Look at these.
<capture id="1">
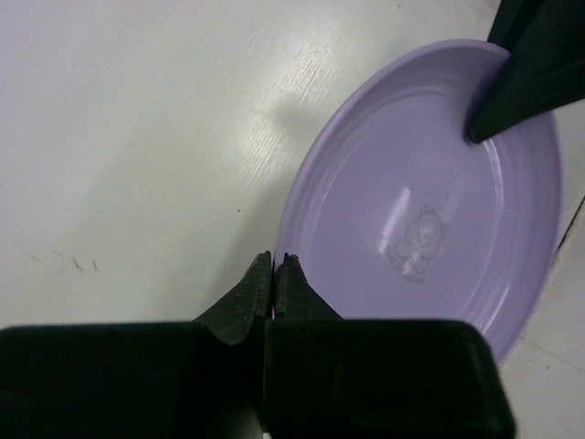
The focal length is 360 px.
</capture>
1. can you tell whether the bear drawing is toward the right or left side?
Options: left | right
right
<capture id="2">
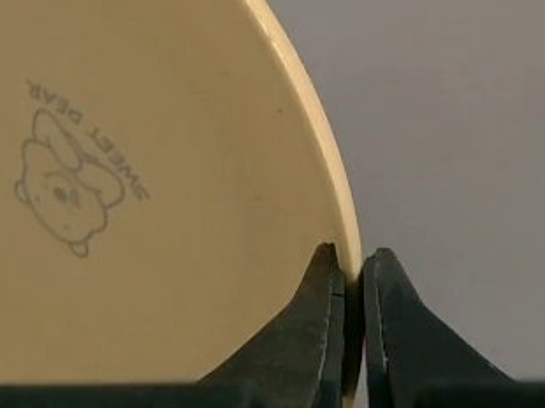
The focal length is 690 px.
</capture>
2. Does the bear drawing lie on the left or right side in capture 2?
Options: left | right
left
